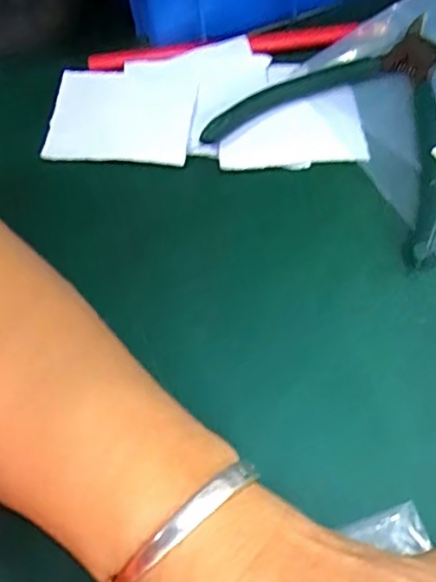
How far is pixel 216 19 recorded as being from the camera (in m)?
0.32

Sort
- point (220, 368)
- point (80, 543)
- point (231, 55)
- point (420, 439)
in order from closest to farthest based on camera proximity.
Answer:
point (80, 543) → point (420, 439) → point (220, 368) → point (231, 55)

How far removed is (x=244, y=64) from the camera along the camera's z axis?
12.18 inches

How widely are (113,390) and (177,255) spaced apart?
0.395 feet

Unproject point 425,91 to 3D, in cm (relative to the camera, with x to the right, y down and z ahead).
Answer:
(10.4, -10.0, 29.9)

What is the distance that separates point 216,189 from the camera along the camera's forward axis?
0.29 m

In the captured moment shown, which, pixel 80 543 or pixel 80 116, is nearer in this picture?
pixel 80 543

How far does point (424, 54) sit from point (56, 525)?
27.9 centimetres

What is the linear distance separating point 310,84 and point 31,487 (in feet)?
0.76

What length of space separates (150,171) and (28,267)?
0.337 ft

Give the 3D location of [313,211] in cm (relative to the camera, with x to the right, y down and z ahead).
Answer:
(4.5, -3.7, 28.2)

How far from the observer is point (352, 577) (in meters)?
0.16

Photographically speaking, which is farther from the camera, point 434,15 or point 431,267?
point 434,15

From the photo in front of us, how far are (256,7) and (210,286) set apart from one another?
6.09 inches

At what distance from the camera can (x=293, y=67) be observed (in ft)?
1.03

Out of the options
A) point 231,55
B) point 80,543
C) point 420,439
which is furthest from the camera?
point 231,55

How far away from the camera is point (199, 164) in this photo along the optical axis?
0.30m

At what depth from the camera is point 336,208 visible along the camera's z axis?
28.1 centimetres

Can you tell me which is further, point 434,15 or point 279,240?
point 434,15

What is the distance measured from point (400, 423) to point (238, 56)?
19.8 centimetres

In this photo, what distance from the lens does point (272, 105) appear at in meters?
0.30

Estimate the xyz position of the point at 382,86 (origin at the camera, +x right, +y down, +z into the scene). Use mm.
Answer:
(85, -106, 308)

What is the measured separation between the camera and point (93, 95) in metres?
0.32
